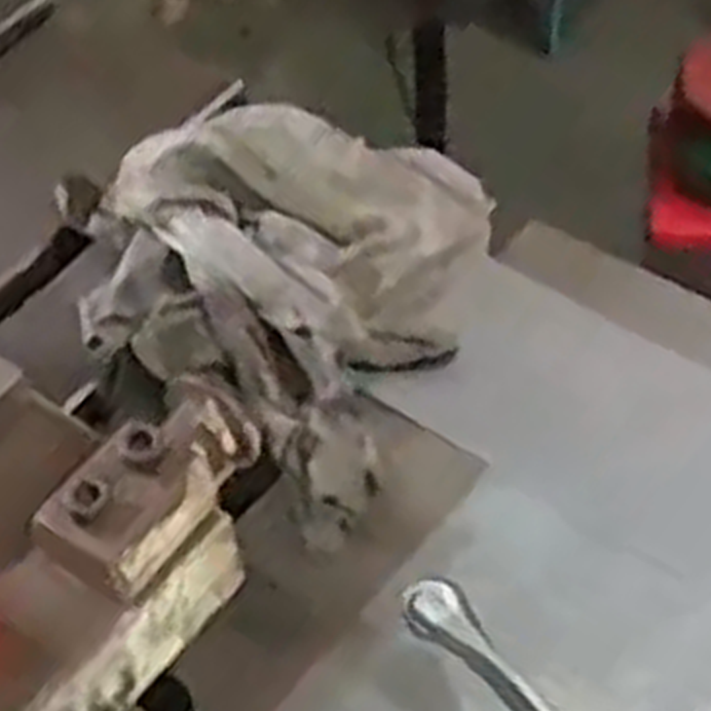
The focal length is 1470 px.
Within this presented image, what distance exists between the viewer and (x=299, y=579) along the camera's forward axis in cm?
72.7

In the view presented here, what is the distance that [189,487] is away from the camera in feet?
1.882

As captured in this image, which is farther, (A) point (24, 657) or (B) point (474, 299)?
(B) point (474, 299)

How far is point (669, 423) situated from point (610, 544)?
0.288ft

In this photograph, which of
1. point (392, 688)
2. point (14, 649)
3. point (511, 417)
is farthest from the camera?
point (511, 417)

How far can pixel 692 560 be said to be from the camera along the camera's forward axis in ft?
2.409

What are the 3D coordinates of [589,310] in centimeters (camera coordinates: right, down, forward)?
(13.2, -2.5, 83.3)

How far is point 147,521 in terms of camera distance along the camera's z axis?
562 mm

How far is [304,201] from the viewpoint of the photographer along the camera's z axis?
84.4 centimetres

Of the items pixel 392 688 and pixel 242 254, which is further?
pixel 242 254

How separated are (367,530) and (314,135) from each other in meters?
0.249

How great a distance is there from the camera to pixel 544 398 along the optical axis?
0.800 m

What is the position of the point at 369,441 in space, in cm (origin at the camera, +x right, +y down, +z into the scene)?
(0.7, 4.5, 77.4)

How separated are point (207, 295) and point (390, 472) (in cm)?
14.6

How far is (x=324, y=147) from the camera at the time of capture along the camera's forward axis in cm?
85.4

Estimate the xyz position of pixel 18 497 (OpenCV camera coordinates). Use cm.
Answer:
(-13.8, 5.8, 60.1)

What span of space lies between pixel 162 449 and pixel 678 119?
2.497 ft

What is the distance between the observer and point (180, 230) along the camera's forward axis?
80.3 centimetres

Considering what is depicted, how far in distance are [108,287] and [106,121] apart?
1.026ft

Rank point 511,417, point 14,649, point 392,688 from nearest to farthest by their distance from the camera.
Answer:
point 14,649 → point 392,688 → point 511,417

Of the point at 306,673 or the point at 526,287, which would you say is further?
the point at 526,287

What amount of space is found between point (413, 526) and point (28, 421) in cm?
20.5

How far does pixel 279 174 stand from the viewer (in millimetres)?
845
